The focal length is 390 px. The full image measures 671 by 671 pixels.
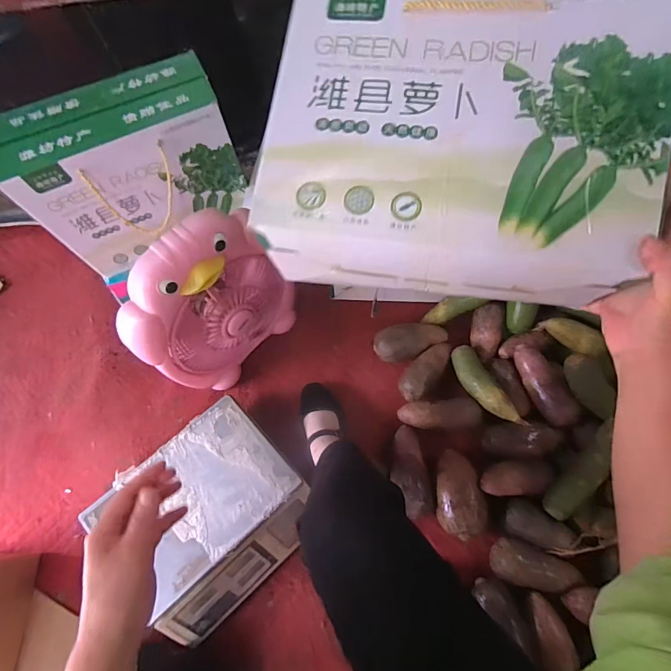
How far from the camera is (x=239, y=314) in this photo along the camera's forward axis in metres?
0.758

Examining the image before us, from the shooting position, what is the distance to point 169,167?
0.715 m

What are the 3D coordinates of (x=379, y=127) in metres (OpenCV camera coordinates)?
(0.042, -0.189, 0.370)

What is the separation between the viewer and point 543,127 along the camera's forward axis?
0.346 meters

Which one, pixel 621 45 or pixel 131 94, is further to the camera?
pixel 131 94

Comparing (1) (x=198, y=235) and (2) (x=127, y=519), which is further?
(1) (x=198, y=235)

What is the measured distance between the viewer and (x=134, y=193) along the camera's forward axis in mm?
735

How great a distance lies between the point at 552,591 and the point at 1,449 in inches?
45.33

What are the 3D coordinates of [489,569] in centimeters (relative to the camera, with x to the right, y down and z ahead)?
(28.9, 43.7, 68.6)

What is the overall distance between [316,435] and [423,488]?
9.10 inches

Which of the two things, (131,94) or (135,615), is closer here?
(135,615)

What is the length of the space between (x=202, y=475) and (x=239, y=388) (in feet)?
0.730

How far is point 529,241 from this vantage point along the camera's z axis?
326 millimetres

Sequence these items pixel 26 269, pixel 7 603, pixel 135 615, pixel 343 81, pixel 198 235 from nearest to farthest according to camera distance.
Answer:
pixel 135 615 → pixel 343 81 → pixel 198 235 → pixel 7 603 → pixel 26 269

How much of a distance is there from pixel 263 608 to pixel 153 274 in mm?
628

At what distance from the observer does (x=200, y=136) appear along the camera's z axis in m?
0.706

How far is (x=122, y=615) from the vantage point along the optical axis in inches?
12.27

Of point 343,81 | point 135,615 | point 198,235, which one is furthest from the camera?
point 198,235

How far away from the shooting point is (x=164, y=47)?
0.816 meters

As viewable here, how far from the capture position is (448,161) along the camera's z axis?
0.354 metres

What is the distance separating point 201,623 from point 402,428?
51.4 cm

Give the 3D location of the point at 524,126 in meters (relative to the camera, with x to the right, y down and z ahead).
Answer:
(0.167, -0.182, 0.348)

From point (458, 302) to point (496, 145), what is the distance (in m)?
0.534
